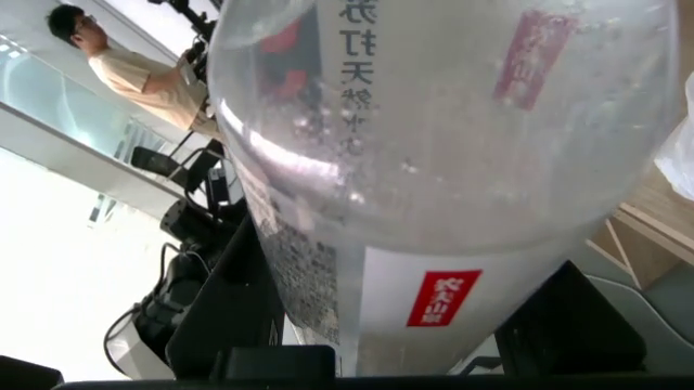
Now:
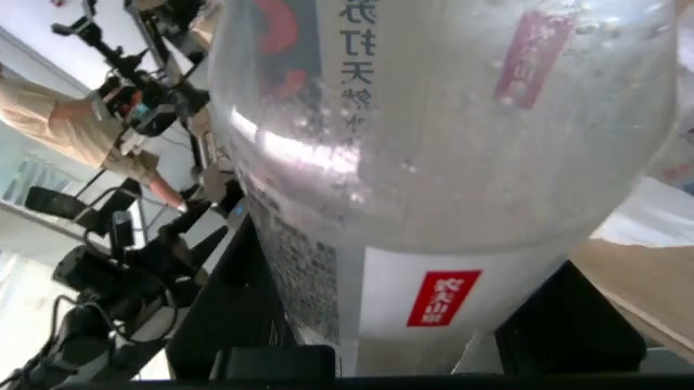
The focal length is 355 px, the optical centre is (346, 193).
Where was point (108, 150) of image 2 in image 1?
[195, 113]
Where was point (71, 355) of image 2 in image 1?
[177, 296]
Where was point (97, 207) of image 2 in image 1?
[187, 166]
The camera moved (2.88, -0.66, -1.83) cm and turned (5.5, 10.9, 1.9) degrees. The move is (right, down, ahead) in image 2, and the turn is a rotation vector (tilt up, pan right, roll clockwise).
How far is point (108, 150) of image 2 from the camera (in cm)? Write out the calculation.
Match in image 1: (195, 113)
Lens distortion: small
With the camera's turn undone = (195, 113) rotated by (-5.5, -10.9, -1.9) degrees = (108, 148)
Shift in y = 148 - 150 = -2 px, too small to triangulate
Depth ≈ 189.1 cm
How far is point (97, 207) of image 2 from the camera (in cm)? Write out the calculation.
Match in image 1: (187, 166)
Lens distortion: small
With the camera's turn undone = (187, 166) rotated by (-5.5, -10.9, -1.9) degrees = (97, 206)
Shift in y = 206 - 207 = -1 px, too small to triangulate
Depth ≈ 216.1 cm
